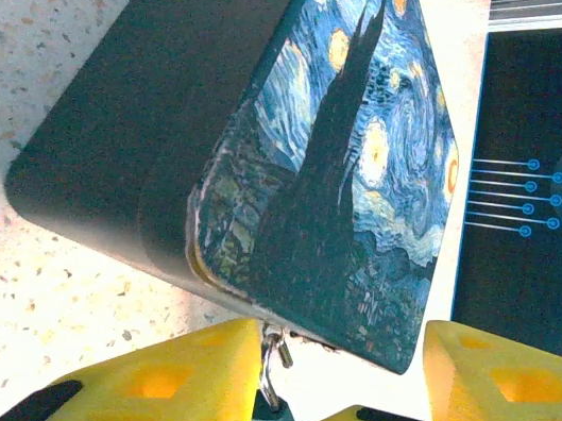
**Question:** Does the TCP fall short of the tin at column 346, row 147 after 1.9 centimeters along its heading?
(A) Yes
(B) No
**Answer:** A

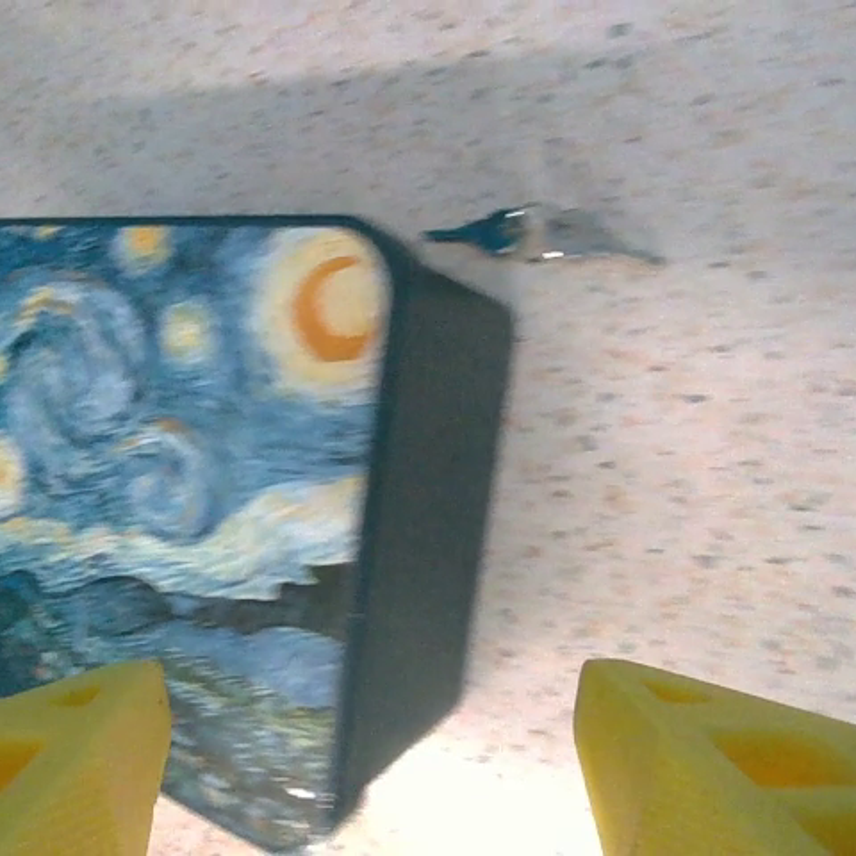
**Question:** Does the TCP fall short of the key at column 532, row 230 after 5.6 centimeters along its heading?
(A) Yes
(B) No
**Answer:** A

